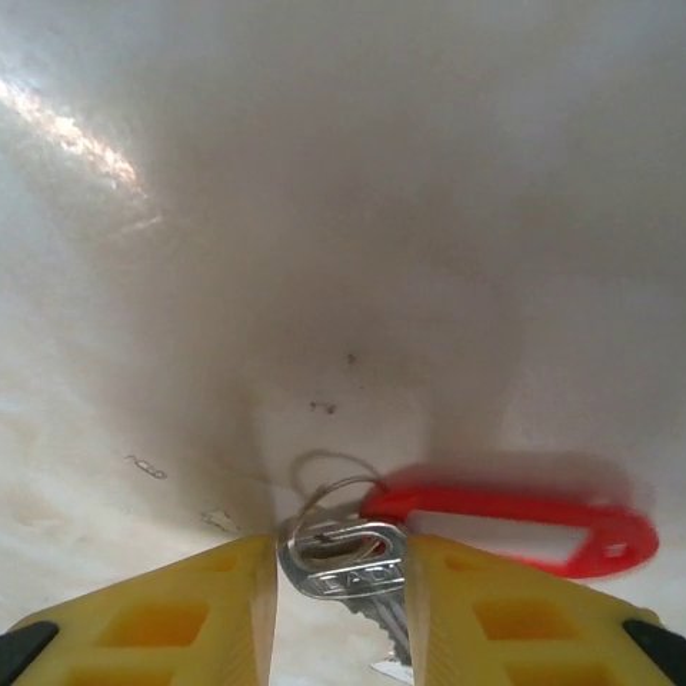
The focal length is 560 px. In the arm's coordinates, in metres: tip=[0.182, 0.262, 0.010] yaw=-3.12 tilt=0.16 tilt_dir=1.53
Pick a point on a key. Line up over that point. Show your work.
Key: at (342, 560)
Where the gripper would land: (342, 544)
Error right in the image ≈ 0.000 m
Error up in the image ≈ -0.005 m
Image right, in the arm's axes = (cos(yaw), sin(yaw)) = (cos(-3.12), sin(-3.12)) = (-1.000, -0.022)
Image up, in the arm's axes = (-sin(yaw), cos(yaw)) = (0.022, -1.000)
Move = error right × image right + error up × image up = 0.000 × (-1.000, -0.022) + (-0.005) × (0.022, -1.000) = (0.000, 0.005) m
Target = tip + move = (0.182, 0.262) + (0.000, 0.005) = (0.182, 0.267) m
Distance to move = √(0.000² + 0.005²) = 0.005 m
Lined up already (within 0.02 m)? 0.005 < 0.02, so yes
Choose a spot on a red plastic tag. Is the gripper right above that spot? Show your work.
Red plastic tag: at (510, 526)
Where the gripper would land: (342, 544)
Error right in the image ≈ 0.028 m
Error up in the image ≈ 0.003 m
Image right, in the arm's axes = (cos(yaw), sin(yaw)) = (cos(-3.12), sin(-3.12)) = (-1.000, -0.022)
Image up, in the arm's axes = (-sin(yaw), cos(yaw)) = (0.022, -1.000)
Move = error right × image right + error up × image up = 0.028 × (-1.000, -0.022) + 0.003 × (0.022, -1.000) = (-0.028, -0.004) m
Target = tip + move = (0.182, 0.262) + (-0.028, -0.004) = (0.154, 0.258) m
Distance to move = √((-0.028)² + (-0.004)²) = 0.028 m
Lined up (within 0.02 m)? 0.028 ≥ 0.02, so no
